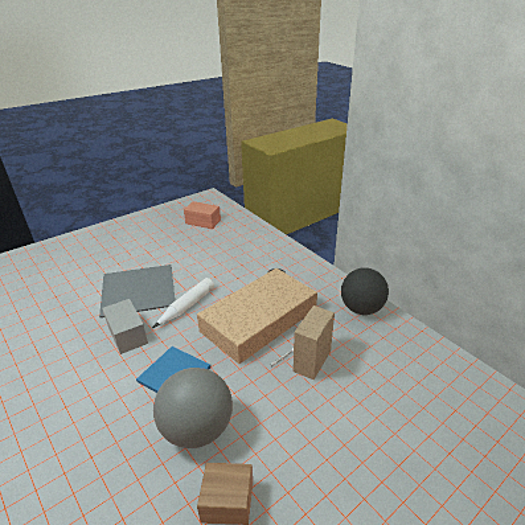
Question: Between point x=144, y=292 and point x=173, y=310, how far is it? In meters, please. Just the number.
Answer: 0.066

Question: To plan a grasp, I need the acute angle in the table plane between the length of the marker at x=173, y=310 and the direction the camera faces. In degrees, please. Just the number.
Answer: 36

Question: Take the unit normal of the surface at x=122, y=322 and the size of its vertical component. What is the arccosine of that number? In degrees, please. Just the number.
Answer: 0

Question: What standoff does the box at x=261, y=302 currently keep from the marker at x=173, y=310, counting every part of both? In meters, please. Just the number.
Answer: 0.034

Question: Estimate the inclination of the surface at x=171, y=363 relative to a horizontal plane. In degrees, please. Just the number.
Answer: 0

